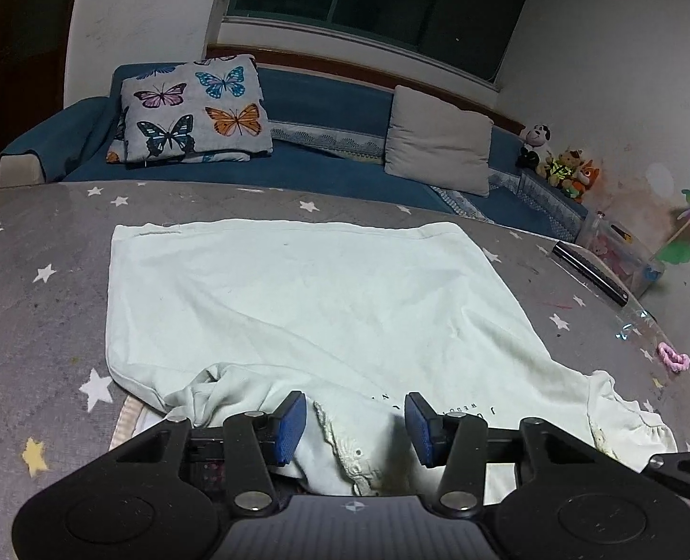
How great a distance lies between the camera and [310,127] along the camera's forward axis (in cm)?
159.4

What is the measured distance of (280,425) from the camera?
0.345 ft

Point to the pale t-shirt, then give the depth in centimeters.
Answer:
(307,294), 28.0 centimeters

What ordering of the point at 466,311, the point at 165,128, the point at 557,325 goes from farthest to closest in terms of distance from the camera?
the point at 165,128 → the point at 557,325 → the point at 466,311

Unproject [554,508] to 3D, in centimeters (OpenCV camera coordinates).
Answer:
(3.9, 4.1, 4.6)

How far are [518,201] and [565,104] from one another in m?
0.803

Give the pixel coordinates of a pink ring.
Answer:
(674,361)

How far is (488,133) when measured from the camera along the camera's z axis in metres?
1.696

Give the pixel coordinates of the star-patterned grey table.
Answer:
(35,313)

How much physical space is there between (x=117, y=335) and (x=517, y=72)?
2927 mm

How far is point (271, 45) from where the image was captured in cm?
185.0

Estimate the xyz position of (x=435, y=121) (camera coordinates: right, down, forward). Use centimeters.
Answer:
(44.0, -80.4, 160.3)

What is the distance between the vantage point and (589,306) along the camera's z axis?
16.24 inches

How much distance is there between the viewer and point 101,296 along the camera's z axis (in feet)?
0.730

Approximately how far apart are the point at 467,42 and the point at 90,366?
2.986 metres

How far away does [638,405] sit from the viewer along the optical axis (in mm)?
272

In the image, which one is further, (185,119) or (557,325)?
(185,119)

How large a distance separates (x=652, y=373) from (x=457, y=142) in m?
1.571

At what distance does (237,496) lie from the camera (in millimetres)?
58

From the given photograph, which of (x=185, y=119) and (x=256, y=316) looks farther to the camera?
(x=185, y=119)
